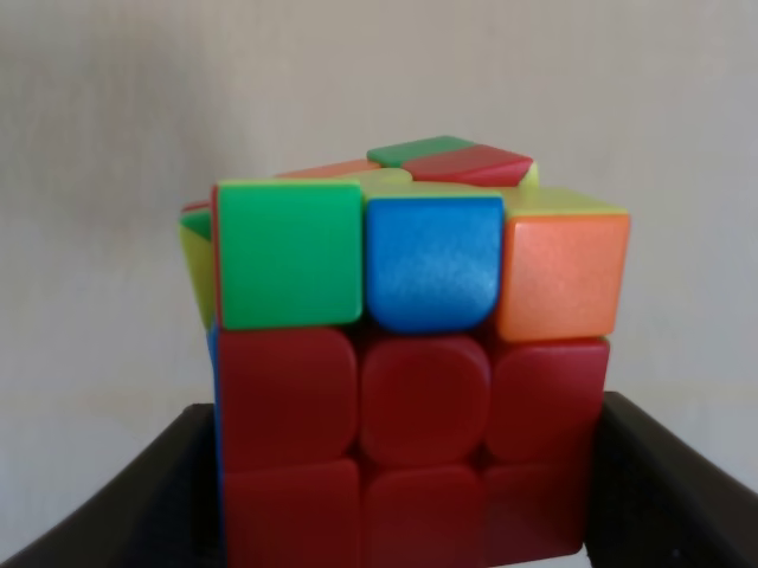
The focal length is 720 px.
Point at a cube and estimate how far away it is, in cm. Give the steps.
Pixel: (288, 241)
Edges: (216, 256), (361, 249)
Size in pixels = √((361 − 216)² + (256 − 249)²) = 145 px
Physical size ≈ 1.6 cm
Depth = focal length × physical size ÷ size in pixels = 720 × 1.6 ÷ 145 = 7.9 cm
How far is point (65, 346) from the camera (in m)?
0.229
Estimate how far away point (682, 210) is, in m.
0.245
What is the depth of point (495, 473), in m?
0.097
